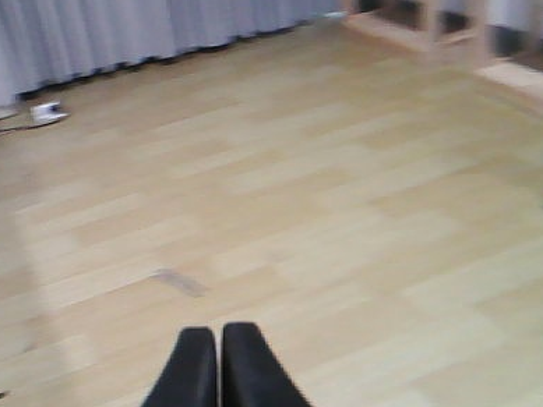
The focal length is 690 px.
What depth would a depth sensor at the camera report for the spot at pixel x=179, y=386? [cm] Reply in plain English.
Along the camera's viewing axis, the spot at pixel x=179, y=386 is 9 centimetres out.

Is the spot at pixel x=243, y=184 nearer than 400 centimetres to the camera or not? Yes or no?
yes

Check whether the distance from the camera to the spot at pixel x=507, y=53 exceeds 600 centimetres. Yes or no?
no

